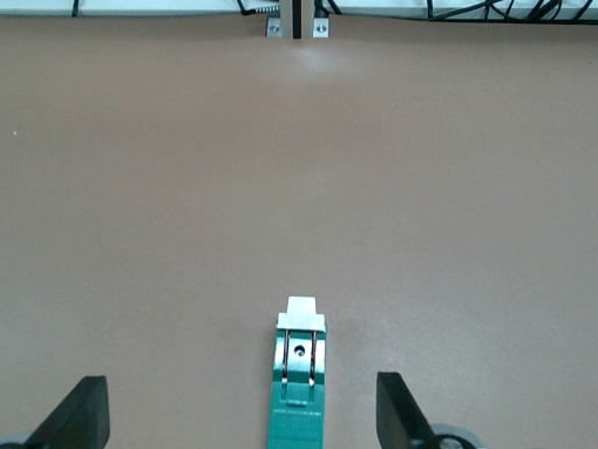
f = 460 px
Of the surface at (426,326) and the switch at (297,407), the lower depth value goes to the switch at (297,407).
Comparing the surface at (448,250) and the surface at (199,20), the smaller distance from the camera belongs to the surface at (448,250).
The camera sees the surface at (305,243) at a depth of 443 mm.
